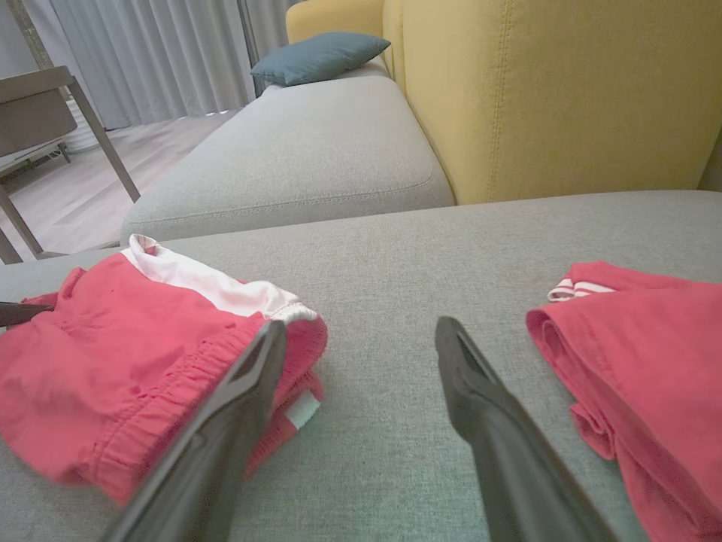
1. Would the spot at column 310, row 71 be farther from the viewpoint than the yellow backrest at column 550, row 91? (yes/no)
yes
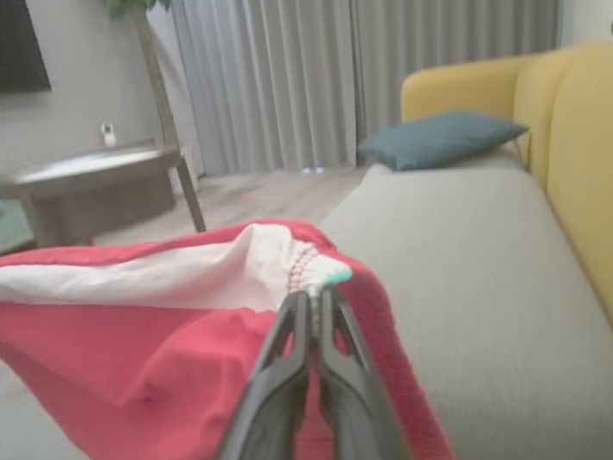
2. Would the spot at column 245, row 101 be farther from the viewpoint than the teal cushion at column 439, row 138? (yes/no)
yes
